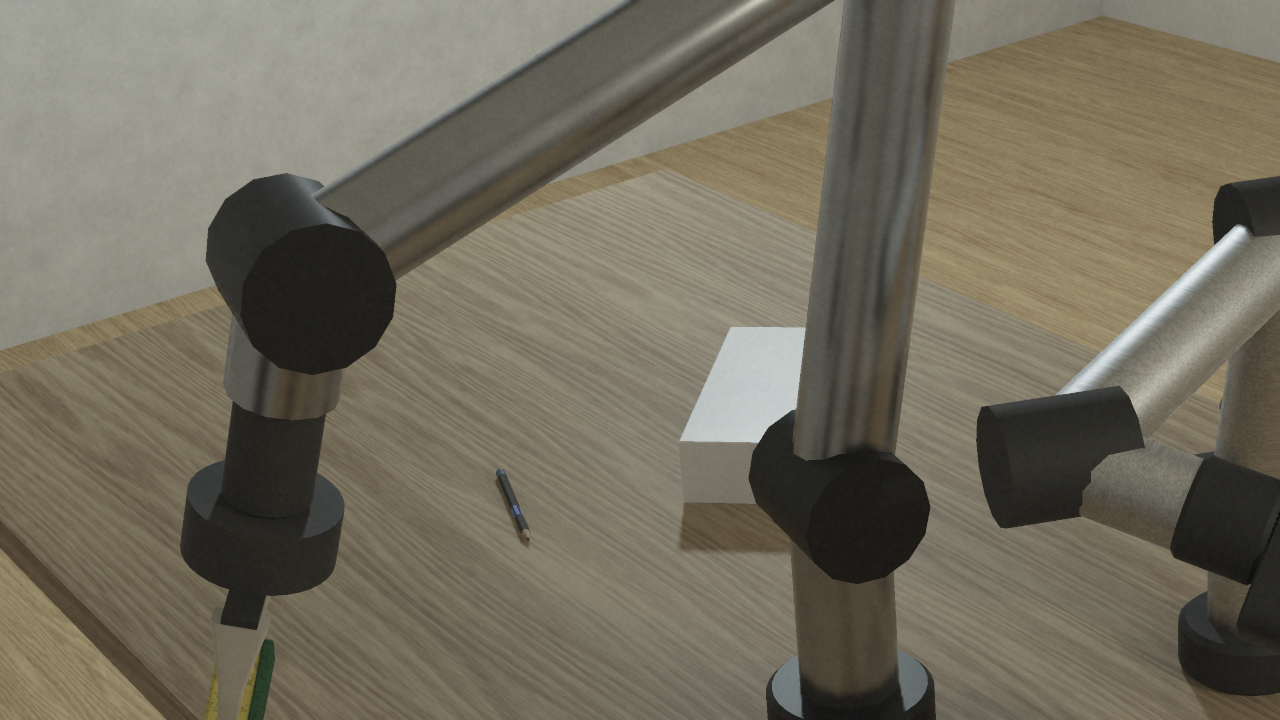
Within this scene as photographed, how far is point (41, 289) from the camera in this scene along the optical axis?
4.637 metres

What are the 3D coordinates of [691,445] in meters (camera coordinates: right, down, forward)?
(0.038, 0.063, 1.828)

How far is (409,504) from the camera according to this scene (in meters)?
1.888

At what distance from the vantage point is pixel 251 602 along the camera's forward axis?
4.262ft

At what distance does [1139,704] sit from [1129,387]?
0.328 m

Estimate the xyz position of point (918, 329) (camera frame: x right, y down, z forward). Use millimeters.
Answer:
(237, -26, 2105)

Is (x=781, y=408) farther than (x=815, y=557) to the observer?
Yes

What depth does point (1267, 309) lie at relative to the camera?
1352mm

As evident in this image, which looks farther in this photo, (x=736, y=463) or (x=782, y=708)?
(x=736, y=463)

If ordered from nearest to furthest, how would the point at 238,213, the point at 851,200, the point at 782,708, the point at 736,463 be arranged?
the point at 238,213, the point at 851,200, the point at 782,708, the point at 736,463

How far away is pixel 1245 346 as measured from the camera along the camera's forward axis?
143.5 cm

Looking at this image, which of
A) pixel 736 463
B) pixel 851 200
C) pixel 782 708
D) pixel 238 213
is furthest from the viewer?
pixel 736 463

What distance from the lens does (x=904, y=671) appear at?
1540 millimetres

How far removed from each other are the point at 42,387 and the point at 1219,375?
2415mm

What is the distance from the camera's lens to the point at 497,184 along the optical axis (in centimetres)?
126.7

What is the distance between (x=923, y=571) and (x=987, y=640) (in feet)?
0.341

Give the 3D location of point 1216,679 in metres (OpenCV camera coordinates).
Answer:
(0.361, 0.200, 1.545)

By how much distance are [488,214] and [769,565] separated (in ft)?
1.802

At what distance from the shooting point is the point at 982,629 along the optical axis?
164.6cm

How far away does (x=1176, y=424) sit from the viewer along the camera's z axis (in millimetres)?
1898

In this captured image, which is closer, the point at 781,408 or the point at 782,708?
the point at 782,708

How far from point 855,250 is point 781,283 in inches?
32.57

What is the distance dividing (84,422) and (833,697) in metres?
0.835
